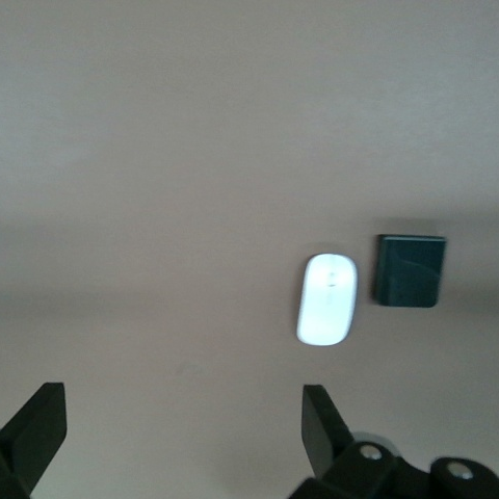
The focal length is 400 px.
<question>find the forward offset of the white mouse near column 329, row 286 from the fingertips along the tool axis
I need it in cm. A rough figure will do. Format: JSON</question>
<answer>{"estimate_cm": 30}</answer>
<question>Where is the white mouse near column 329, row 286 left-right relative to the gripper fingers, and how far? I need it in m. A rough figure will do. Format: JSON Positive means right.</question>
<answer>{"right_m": 0.15}</answer>
